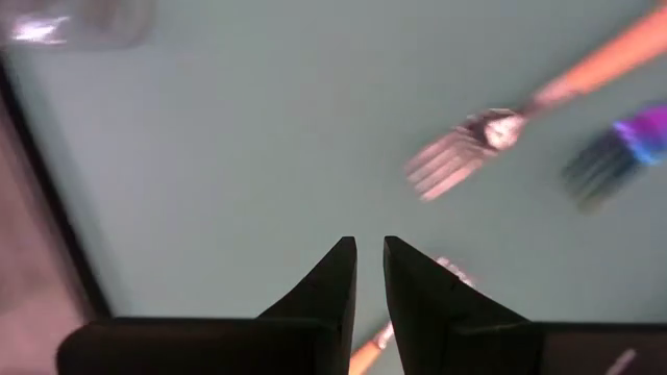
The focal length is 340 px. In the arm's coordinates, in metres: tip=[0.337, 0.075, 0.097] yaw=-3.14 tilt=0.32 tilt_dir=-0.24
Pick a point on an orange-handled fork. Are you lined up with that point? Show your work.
Orange-handled fork: at (490, 130)
Where the gripper would land: (407, 176)
Offset right in the image ≈ 0.044 m
Offset up in the image ≈ 0.030 m
Image right, in the arm's axes = (cos(yaw), sin(yaw)) = (cos(-3.14), sin(-3.14)) = (-1.000, -0.002)
Image up, in the arm's axes = (-sin(yaw), cos(yaw)) = (0.002, -1.000)
Move = offset right · image right + offset up · image up = 0.044 · (-1.000, -0.002) + 0.030 · (0.002, -1.000) = (-0.044, -0.030) m
New position = tip + move = (0.337, 0.075) + (-0.044, -0.030) = (0.293, 0.045) m
Distance to move = √((-0.044)² + (-0.030)²) = 0.053 m
Lined up (within 0.02 m)? 0.053 ≥ 0.02, so no
